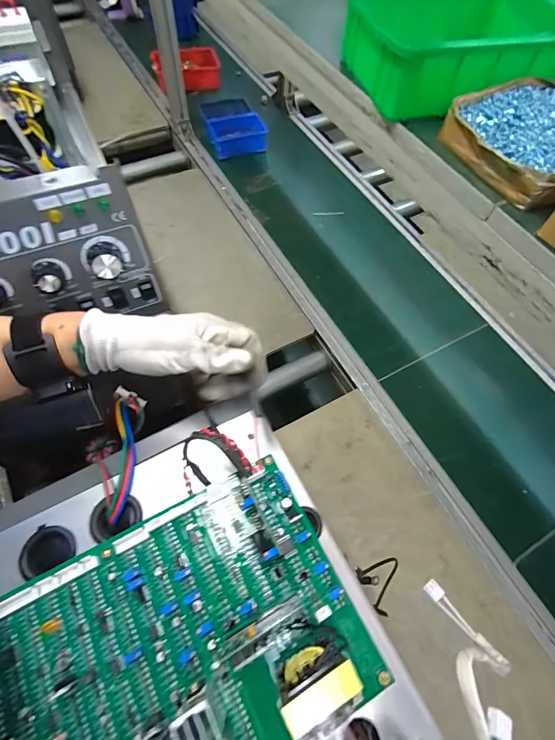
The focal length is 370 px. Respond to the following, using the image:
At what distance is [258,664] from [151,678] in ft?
0.232

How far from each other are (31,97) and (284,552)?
0.561 meters

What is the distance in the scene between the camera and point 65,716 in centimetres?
23.4

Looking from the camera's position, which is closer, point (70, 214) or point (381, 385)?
point (70, 214)

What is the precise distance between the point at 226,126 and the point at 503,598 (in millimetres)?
1253

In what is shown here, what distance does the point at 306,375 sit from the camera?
758 millimetres

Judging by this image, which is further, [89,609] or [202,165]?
[202,165]

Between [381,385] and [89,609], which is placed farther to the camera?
[381,385]

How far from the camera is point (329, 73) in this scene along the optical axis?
490mm

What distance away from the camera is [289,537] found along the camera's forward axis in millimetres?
287

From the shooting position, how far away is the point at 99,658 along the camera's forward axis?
249 millimetres

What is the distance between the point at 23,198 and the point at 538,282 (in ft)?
1.516

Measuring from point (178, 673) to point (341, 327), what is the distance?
0.641m

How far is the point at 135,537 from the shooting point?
282mm

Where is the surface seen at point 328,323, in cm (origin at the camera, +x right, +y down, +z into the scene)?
(11.0, -9.8, 78.5)

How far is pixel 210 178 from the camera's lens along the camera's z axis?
100.8 centimetres

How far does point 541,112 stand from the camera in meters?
0.392

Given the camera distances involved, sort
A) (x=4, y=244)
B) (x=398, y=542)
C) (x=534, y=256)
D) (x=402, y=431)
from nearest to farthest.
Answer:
(x=4, y=244) < (x=534, y=256) < (x=398, y=542) < (x=402, y=431)

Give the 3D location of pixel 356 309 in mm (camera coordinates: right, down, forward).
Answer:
(168, -127, 781)

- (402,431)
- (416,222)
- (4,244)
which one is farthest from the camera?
(416,222)

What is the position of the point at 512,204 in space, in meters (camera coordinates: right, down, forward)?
(0.231, -0.162, 0.363)

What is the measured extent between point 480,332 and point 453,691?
0.630 metres

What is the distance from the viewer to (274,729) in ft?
0.772
